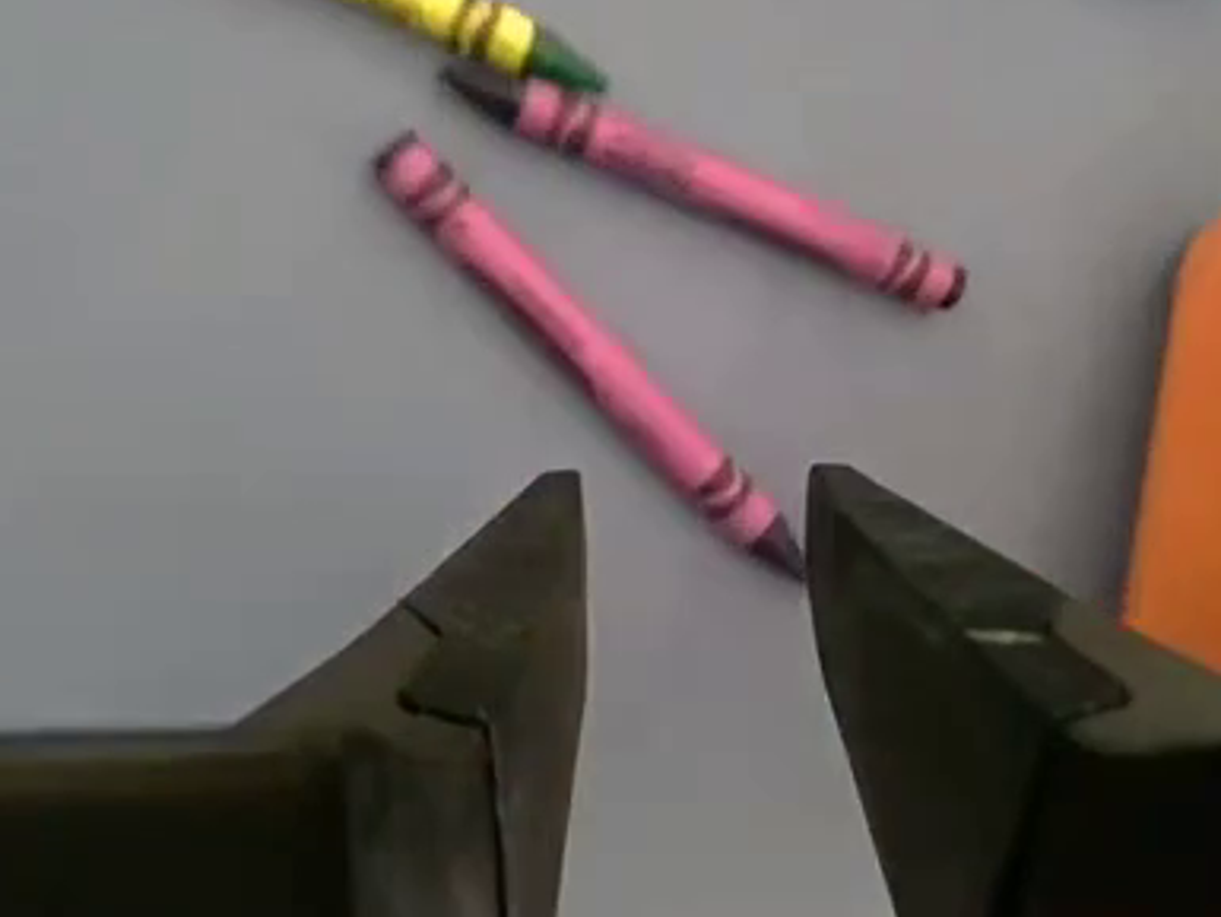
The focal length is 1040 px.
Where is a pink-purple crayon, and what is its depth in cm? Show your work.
Pixel: (550, 115)
Endpoints: (449, 69), (961, 293)
Apparent size = √((961 - 449)² + (293 - 69)²) = 559 px
True size ≈ 9.2 cm
Distance from the camera = focal length · true size / apparent size = 1040 · 9.2 / 559 = 17.1 cm
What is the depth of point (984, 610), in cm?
7.3
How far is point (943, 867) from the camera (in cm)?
7.4
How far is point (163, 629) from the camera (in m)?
0.14
